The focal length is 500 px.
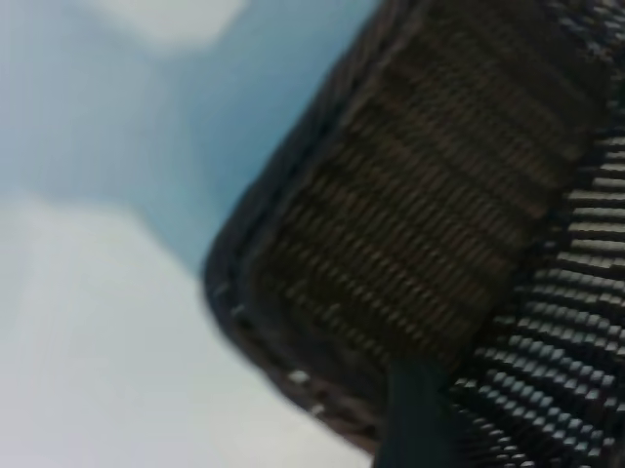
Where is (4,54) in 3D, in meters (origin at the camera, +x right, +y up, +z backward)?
(-0.086, 0.046, -0.139)

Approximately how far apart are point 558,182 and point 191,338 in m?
0.147

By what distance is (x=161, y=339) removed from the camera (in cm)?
15.9

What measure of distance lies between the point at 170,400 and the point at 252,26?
0.121 metres

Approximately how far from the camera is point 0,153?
0.464 ft

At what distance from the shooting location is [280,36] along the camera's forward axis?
160 mm

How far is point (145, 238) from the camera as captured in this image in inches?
6.09

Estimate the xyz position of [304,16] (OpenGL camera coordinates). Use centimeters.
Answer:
(-0.5, 6.6, -16.2)

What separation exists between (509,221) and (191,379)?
0.128 metres

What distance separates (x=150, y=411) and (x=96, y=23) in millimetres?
119

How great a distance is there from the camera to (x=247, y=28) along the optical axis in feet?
0.516

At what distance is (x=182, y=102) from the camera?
15.4 cm

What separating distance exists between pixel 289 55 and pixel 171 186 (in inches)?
2.20

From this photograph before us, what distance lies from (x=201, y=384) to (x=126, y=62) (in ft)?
0.336

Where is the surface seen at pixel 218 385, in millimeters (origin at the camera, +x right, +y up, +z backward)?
(-33, -54, -166)

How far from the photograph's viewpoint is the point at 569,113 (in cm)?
19.3

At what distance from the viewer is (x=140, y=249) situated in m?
0.155

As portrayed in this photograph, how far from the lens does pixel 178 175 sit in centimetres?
15.5
